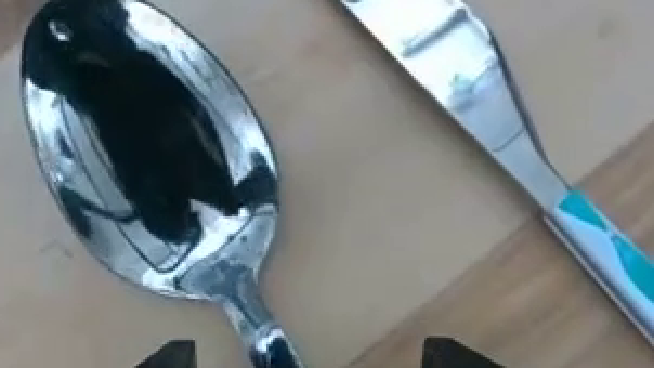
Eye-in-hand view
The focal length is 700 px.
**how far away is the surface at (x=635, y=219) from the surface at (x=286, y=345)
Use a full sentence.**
The direct distance between the surface at (x=286, y=345) and the surface at (x=635, y=219) works out to 7.1 centimeters.

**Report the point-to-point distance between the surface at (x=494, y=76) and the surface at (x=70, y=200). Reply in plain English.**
Straight-line distance, the surface at (x=494, y=76) to the surface at (x=70, y=200): 8.1 centimeters.

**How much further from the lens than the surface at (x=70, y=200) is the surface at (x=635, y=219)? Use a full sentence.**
The surface at (x=635, y=219) sits deeper in the scene than the surface at (x=70, y=200), by 2.4 centimeters.

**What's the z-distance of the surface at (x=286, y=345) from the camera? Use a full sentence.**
The depth of the surface at (x=286, y=345) is 12.7 centimeters.

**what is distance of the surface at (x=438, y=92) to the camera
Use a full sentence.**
From the viewpoint of this photo, the surface at (x=438, y=92) is 13.7 centimeters away.

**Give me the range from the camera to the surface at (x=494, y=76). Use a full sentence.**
The camera is separated from the surface at (x=494, y=76) by 13.9 centimeters.

